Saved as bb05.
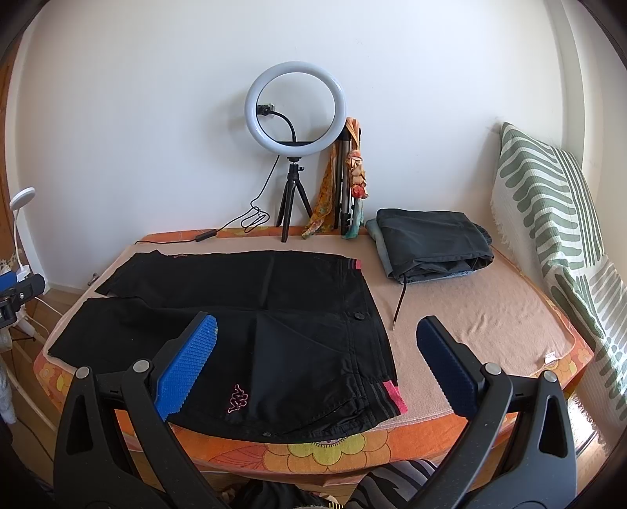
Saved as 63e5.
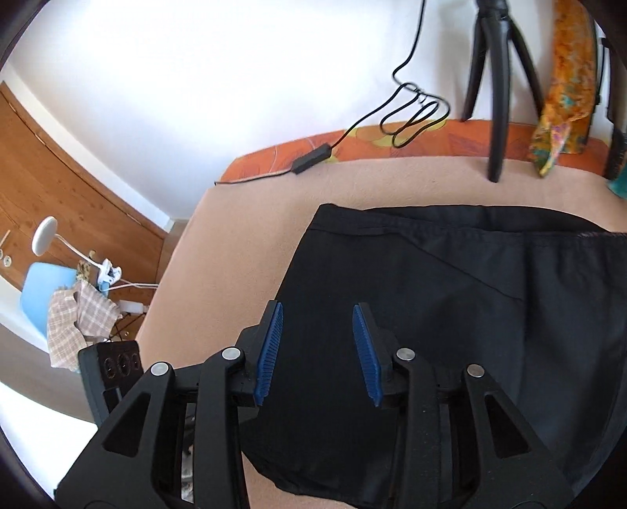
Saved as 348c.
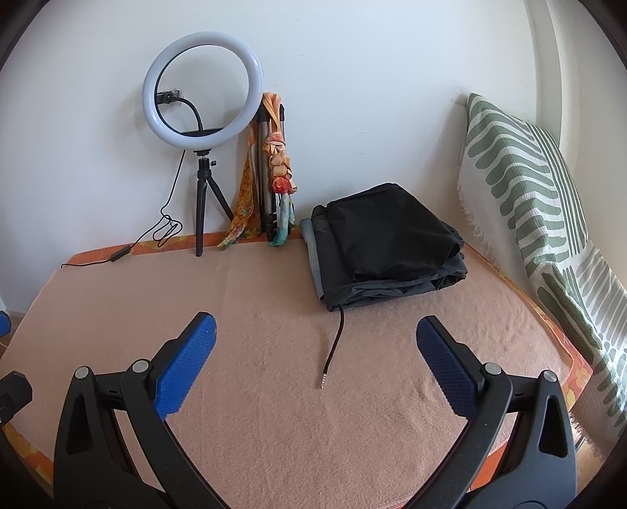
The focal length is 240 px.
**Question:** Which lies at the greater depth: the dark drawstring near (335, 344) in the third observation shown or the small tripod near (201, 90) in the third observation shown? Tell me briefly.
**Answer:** It's the small tripod.

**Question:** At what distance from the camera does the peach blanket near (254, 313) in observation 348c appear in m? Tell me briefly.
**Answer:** Roughly 0.349 metres from the viewpoint.

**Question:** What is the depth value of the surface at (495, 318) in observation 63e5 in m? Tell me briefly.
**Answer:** Somewhere near 0.133 metres.

